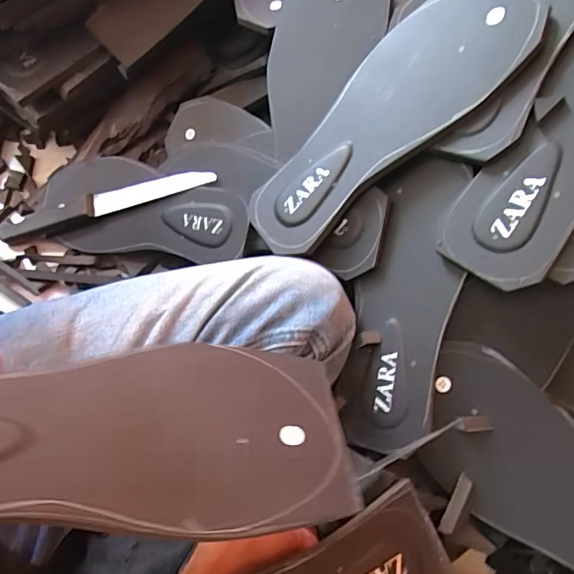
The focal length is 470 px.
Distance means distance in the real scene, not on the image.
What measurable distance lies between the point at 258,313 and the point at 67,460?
0.157 meters

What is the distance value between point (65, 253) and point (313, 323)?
311 mm

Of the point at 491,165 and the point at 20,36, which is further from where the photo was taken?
the point at 20,36

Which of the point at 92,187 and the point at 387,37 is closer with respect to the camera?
the point at 387,37

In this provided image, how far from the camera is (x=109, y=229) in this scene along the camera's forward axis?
47.9 cm

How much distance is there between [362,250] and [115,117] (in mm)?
338

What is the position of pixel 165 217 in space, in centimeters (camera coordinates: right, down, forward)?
(-12.0, -6.9, 45.7)

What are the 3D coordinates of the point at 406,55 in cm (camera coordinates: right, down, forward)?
(9.2, -18.0, 36.5)

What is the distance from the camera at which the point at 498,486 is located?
345 mm

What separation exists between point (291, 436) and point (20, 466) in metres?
0.135

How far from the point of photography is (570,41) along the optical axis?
1.039 feet

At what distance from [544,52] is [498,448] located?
275mm

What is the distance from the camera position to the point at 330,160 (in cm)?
38.5

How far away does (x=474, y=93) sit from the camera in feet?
1.082

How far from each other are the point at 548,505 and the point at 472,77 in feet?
0.992

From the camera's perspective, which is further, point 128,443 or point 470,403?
point 470,403

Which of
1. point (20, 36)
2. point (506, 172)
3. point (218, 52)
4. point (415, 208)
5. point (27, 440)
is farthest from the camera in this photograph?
point (218, 52)

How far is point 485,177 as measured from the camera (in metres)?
0.339

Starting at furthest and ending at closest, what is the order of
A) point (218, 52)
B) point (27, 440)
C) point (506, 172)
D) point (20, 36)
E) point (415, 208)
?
point (218, 52)
point (20, 36)
point (415, 208)
point (506, 172)
point (27, 440)

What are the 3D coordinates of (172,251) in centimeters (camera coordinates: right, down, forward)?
(-11.3, -3.5, 45.4)

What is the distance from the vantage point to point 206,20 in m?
0.499

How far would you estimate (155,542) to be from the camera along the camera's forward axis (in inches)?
13.64

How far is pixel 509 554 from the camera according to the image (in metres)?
0.395
